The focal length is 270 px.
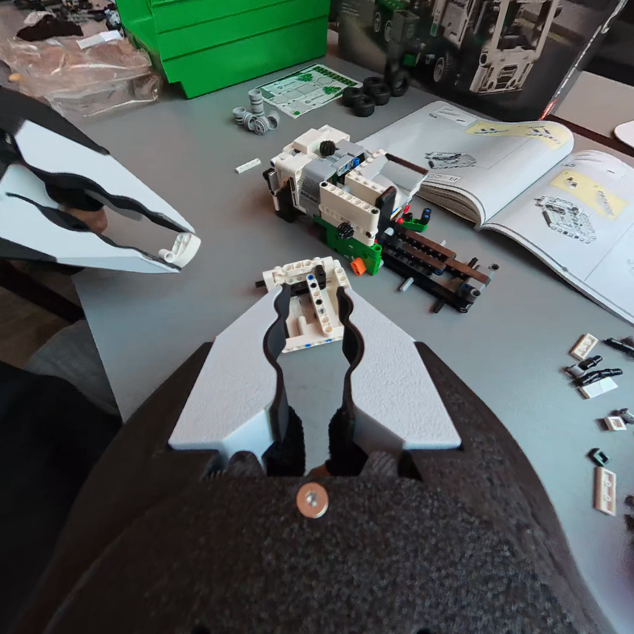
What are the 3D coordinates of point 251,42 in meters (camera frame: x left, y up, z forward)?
(0.099, 0.414, 0.402)

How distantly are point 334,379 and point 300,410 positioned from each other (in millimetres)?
33

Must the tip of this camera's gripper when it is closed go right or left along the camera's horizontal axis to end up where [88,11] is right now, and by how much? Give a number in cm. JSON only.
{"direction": "left", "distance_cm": 59.0}

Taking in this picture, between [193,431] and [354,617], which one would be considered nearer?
[354,617]

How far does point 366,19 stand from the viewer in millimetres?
404

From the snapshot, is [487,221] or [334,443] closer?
[334,443]

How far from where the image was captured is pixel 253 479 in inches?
2.07

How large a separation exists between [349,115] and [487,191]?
9.34 inches

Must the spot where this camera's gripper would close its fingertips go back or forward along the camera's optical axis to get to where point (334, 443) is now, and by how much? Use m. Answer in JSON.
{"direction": "forward", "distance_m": 0.024}

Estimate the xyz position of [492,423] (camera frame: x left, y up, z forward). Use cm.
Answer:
(-4.4, -2.7, 6.7)

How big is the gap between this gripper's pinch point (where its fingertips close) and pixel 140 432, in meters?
0.106

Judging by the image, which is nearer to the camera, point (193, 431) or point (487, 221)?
point (193, 431)

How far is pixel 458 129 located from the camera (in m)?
0.344

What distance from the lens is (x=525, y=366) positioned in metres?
0.197

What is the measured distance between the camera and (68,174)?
15.9cm

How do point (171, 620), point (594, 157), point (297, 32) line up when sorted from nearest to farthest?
point (171, 620), point (594, 157), point (297, 32)

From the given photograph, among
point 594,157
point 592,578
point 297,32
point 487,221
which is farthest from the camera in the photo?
point 297,32

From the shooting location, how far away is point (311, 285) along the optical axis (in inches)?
8.36

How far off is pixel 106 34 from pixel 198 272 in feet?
1.629

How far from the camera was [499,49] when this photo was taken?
1.046ft

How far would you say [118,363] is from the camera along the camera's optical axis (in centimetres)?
20.7

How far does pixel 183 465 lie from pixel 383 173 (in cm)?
23.5

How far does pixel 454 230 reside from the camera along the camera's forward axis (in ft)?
0.870

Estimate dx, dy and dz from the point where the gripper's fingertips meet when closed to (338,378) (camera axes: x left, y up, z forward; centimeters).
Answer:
(-1.7, -6.1, 4.5)

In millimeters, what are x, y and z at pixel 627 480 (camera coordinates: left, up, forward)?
(-189, -99, 162)

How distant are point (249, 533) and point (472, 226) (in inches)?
12.07

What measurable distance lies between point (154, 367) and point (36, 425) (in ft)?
0.418
